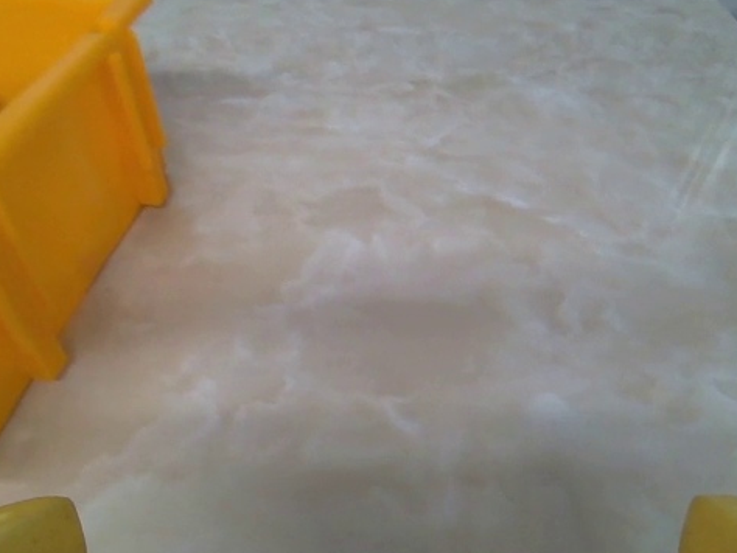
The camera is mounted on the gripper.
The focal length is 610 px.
Between pixel (39, 3) and pixel (384, 20), how much farther out is the latter? (in centimeters)
=> About 15.5 cm
How far is pixel (540, 511) located from pixel (384, 20)? (in centimeters)
=> About 32.0 cm
Could you estimate how far pixel (540, 13) is from the camera? (in centimeters)
=> About 40.3 cm
Seen from the camera, which is farther off, pixel (8, 333) or pixel (562, 36)?
=> Pixel (562, 36)
Estimate how far pixel (417, 494) lies from pixel (562, 36) in the physical scene. (in centimeters)
=> About 31.4 cm
Can you tell how far pixel (417, 494) is from the camera? (in centimeters)
=> About 17.7 cm
